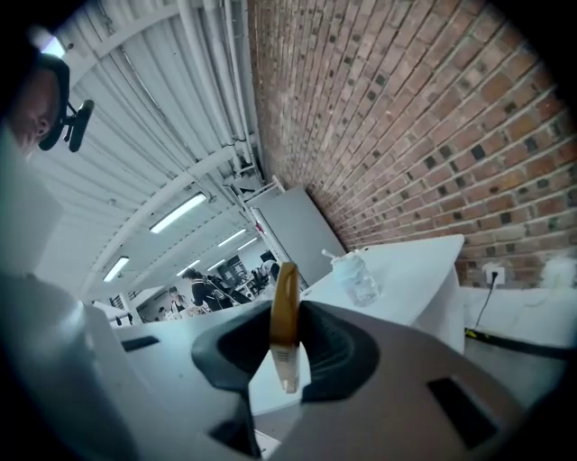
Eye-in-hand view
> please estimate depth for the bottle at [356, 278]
I'd say 337 millimeters.
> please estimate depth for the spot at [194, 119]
I'd say 1220 millimeters.
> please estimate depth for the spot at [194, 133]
I'd say 1401 millimeters.
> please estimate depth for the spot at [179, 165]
I'd say 1644 millimeters.
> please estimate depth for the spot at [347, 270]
I'd say 349 millimeters.
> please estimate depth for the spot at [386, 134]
I'd say 439 millimeters.
